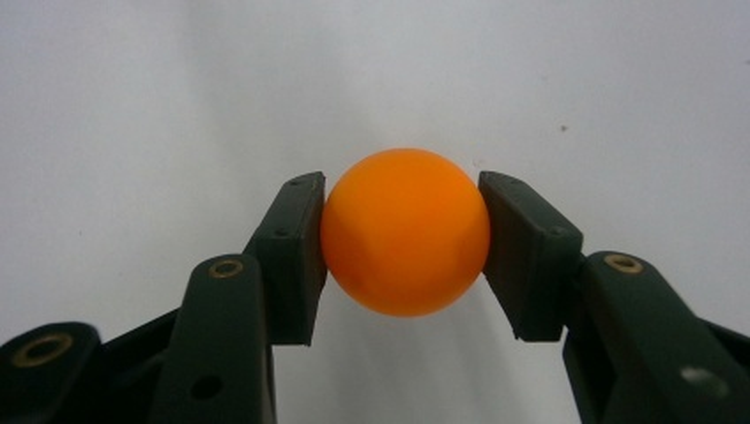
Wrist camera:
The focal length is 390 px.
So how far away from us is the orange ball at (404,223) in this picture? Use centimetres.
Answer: Roughly 8.8cm
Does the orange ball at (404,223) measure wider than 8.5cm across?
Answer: No
